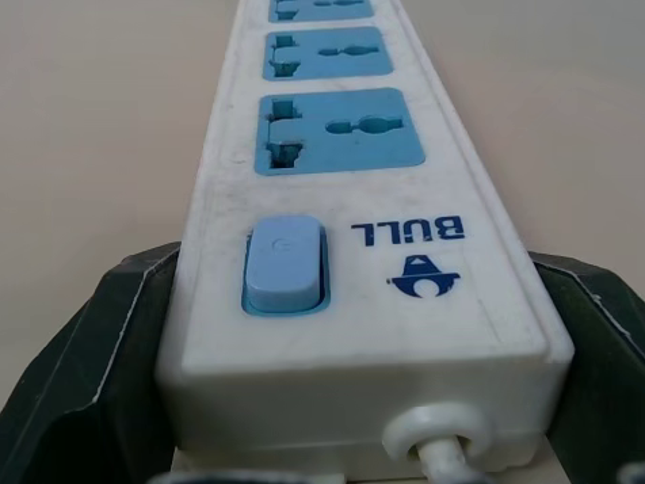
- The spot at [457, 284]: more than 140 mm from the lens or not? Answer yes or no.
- No
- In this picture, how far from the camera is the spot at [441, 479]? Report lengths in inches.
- Somewhere near 3.0 in.
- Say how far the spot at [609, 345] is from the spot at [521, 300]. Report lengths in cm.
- That's roughly 1.2 cm.
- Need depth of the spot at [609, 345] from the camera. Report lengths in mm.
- It's roughly 67 mm from the lens.
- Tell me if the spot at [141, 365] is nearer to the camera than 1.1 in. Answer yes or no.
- No
